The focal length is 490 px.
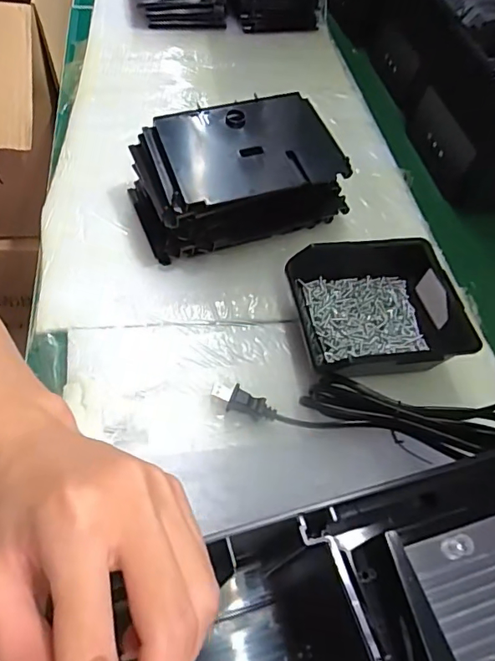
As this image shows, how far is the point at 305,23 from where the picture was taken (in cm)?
75.1

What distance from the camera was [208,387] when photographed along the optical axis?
16.79 inches

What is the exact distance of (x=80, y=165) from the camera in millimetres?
549

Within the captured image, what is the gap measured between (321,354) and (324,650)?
21.6cm

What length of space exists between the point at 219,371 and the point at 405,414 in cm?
15.2

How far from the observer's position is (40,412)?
22.5 cm

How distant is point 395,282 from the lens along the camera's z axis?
0.49 meters

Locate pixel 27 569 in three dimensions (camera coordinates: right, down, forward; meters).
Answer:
(-0.075, 0.080, 0.167)

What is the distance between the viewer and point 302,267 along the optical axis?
18.00 inches

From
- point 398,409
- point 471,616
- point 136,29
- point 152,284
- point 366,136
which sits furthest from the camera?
point 136,29

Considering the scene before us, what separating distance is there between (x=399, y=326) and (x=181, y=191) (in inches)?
9.35

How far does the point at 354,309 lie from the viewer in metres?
0.47

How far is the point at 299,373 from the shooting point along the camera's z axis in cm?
44.8

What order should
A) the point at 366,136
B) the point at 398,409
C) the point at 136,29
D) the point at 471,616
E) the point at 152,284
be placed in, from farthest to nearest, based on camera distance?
the point at 136,29 → the point at 366,136 → the point at 152,284 → the point at 398,409 → the point at 471,616

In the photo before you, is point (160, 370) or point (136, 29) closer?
point (160, 370)

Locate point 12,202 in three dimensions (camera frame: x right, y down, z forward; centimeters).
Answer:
(-39.3, -21.6, 76.1)

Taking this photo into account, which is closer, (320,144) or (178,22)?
(320,144)

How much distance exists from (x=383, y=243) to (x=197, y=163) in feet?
0.62

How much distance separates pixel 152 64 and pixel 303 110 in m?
0.30

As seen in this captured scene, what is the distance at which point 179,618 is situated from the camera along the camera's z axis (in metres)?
0.16

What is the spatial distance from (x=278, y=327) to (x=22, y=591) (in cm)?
33.6

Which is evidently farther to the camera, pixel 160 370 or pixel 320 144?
pixel 320 144

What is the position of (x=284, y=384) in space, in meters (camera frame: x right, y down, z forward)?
(0.031, 0.044, 0.437)
